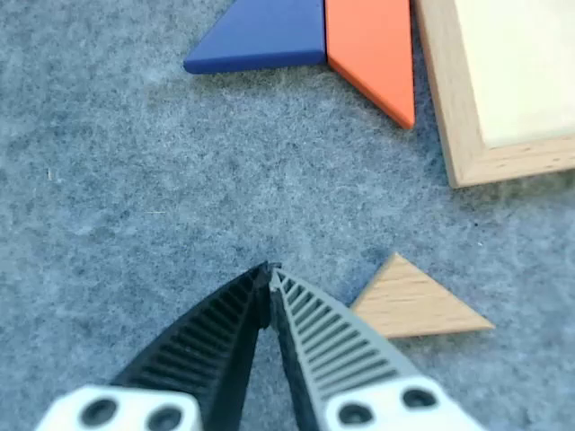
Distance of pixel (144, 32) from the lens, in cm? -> about 13.8 centimeters
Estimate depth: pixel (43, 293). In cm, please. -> about 13.8 centimeters
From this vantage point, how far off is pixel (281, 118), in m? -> about 0.130 meters
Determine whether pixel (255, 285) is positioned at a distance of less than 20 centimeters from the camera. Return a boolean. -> true
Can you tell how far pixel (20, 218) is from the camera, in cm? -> about 14.1 centimeters
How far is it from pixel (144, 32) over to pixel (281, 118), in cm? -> about 5.7 centimeters
